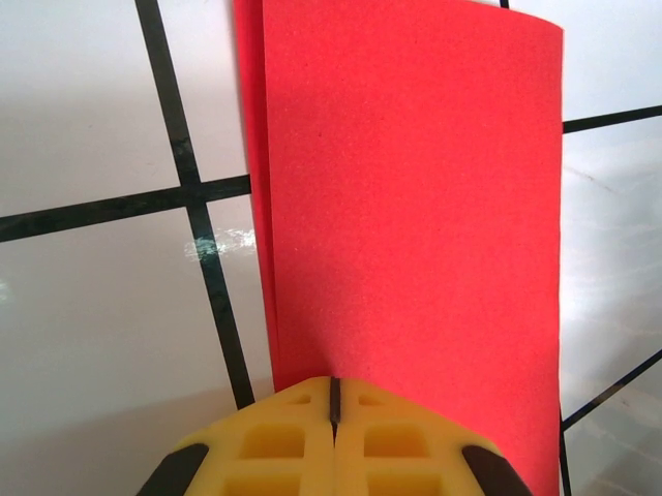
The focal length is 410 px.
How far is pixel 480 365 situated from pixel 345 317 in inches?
1.90

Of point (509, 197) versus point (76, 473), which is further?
point (509, 197)

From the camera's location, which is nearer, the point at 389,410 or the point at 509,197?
the point at 389,410

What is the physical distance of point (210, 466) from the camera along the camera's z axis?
5.9cm

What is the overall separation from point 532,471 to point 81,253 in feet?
0.47

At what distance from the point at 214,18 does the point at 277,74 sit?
1.6 cm

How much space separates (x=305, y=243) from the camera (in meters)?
0.09

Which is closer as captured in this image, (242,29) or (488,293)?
(242,29)

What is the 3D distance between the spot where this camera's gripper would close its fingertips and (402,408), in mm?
22

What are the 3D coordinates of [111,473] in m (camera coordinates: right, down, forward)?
(-0.040, 0.041, 0.075)

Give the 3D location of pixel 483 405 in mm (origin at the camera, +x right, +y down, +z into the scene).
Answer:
(45, 45, 119)

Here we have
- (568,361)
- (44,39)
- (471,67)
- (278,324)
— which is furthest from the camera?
(568,361)

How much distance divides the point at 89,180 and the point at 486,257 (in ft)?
0.33

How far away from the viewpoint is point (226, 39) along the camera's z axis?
0.08m

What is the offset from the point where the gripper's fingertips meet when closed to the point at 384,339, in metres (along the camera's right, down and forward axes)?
(0.012, -0.012, 0.007)

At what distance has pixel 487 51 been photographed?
0.11 metres

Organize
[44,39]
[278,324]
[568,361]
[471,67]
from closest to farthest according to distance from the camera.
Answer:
[44,39] < [278,324] < [471,67] < [568,361]

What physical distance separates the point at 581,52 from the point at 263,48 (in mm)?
115

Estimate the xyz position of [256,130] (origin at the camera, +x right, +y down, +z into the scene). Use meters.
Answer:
(-0.015, -0.025, 0.085)

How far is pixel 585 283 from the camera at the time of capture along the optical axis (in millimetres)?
143

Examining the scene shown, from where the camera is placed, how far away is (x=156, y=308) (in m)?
0.08

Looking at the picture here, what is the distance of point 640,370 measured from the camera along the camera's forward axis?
0.16 meters

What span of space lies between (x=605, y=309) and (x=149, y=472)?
156mm

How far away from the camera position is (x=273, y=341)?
0.09 metres

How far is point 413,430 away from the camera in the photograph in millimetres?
71

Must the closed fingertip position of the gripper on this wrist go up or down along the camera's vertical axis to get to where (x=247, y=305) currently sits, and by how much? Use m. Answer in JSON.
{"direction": "up", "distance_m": 0.023}

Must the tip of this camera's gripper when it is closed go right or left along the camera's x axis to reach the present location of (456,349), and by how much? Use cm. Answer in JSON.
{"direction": "right", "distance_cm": 3.4}
